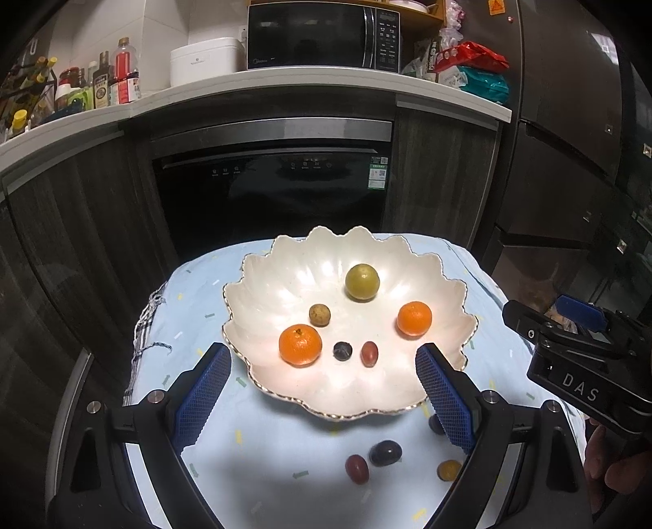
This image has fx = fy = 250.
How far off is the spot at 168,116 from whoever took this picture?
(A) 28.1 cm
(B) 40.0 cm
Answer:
(B)
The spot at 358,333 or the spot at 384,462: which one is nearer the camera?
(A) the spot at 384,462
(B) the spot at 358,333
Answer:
(A)
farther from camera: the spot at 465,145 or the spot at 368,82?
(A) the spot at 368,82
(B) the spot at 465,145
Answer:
(B)
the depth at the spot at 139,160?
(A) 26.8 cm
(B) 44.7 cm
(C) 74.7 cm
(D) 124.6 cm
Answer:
(B)
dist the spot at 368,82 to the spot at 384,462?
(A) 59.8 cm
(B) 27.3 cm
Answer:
(A)
